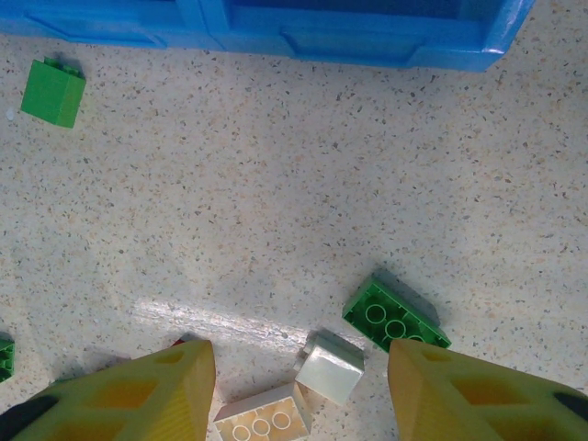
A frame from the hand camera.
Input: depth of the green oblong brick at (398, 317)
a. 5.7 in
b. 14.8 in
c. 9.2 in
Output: c. 9.2 in
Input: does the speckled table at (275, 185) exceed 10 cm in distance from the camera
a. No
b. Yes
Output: b. Yes
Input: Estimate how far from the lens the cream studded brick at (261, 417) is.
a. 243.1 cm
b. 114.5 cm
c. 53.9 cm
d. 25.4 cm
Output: d. 25.4 cm
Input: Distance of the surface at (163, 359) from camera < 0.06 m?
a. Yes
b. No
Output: b. No
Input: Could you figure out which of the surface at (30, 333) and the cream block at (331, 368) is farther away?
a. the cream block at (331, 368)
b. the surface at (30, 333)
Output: b. the surface at (30, 333)
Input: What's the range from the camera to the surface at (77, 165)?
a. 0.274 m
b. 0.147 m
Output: a. 0.274 m
